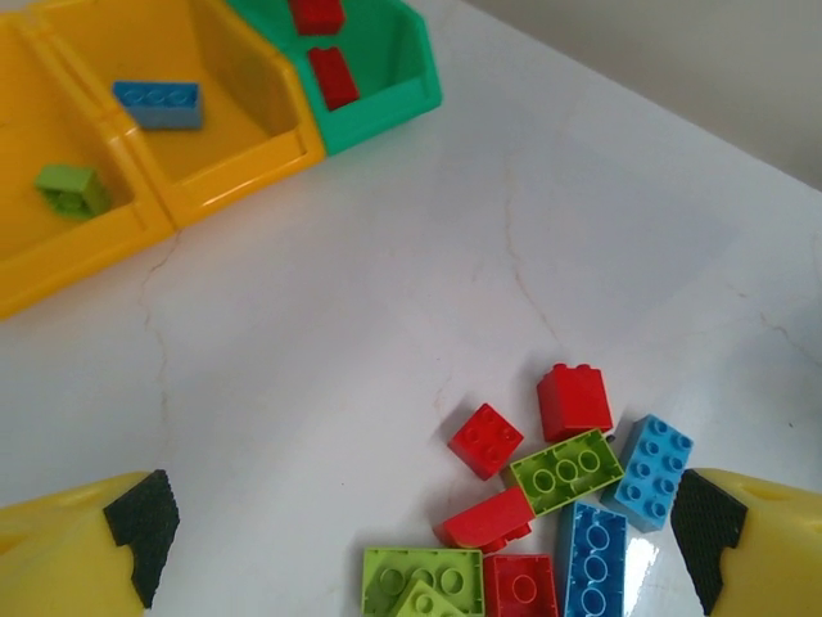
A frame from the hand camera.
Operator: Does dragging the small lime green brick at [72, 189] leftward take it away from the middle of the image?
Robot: yes
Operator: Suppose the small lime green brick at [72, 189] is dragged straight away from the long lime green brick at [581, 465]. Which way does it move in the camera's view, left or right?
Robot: left
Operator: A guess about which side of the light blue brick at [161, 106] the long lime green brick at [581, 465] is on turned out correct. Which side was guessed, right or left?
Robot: right
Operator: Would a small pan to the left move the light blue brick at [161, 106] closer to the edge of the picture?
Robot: no
